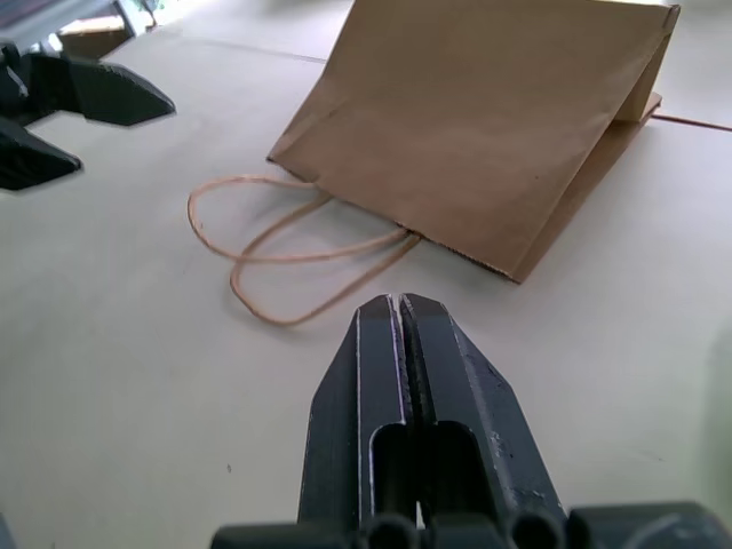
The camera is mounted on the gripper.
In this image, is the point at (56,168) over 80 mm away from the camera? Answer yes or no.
Yes.
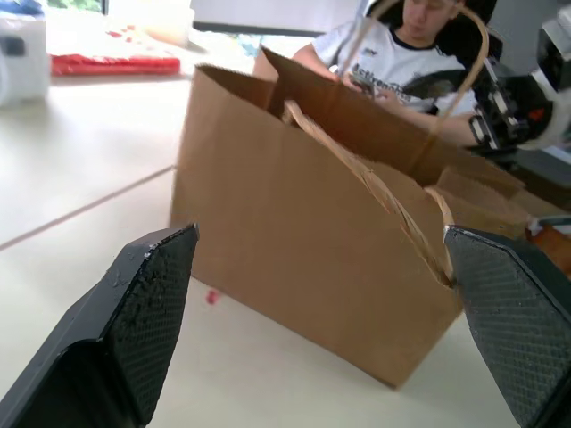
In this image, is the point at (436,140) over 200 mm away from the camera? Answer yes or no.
Yes.
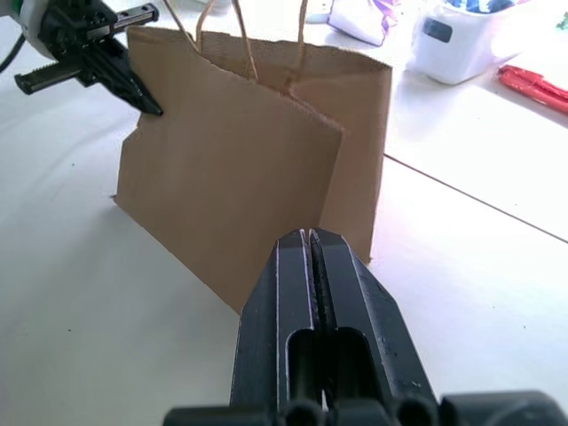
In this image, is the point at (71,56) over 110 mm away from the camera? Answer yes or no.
Yes.
